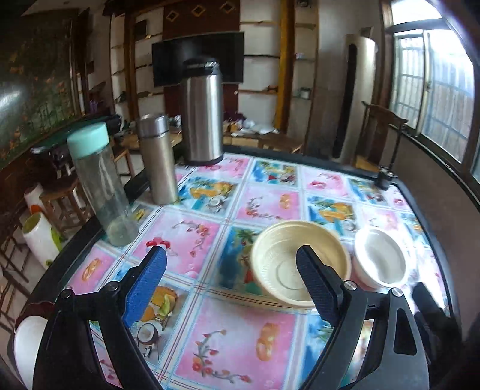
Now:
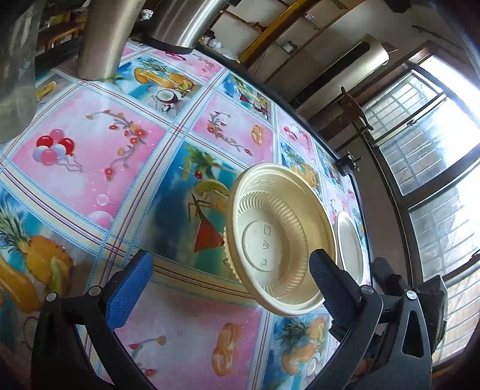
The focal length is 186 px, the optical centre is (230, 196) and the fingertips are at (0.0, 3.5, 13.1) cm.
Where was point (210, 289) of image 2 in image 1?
[255, 302]
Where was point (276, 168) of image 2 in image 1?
[283, 224]
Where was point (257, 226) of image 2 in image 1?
[287, 263]
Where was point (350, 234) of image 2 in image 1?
[383, 240]
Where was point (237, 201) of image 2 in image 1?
[258, 251]
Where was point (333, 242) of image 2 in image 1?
[345, 256]
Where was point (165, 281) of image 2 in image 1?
[227, 300]
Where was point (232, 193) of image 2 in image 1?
[251, 247]
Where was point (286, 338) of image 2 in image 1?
[323, 338]
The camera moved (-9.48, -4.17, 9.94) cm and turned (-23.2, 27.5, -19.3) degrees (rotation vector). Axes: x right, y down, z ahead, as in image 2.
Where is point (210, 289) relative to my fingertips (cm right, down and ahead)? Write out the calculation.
Match in image 1: (255, 302)
Lens distortion: too large to triangulate
Depth ~ 13.6 cm
Right of the camera ~ -1.6 cm
Down from the camera ~ 7.5 cm
From the fingertips = (right, down, depth) - fingertips = (-1.6, 7.5, 13.6) - (0.0, 3.5, 13.1) = (-1.6, 4.0, 0.5) cm
Between the fingers? no
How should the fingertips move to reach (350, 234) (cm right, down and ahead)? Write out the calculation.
Match in image 1: (383, 240)
Lens distortion: too large to triangulate
Depth ~ 27.0 cm
Right of the camera ~ 21.1 cm
Down from the camera ~ 6.7 cm
From the fingertips = (right, down, depth) - fingertips = (21.1, 6.7, 27.0) - (0.0, 3.5, 13.1) = (21.1, 3.2, 13.9) cm
Between the fingers? no
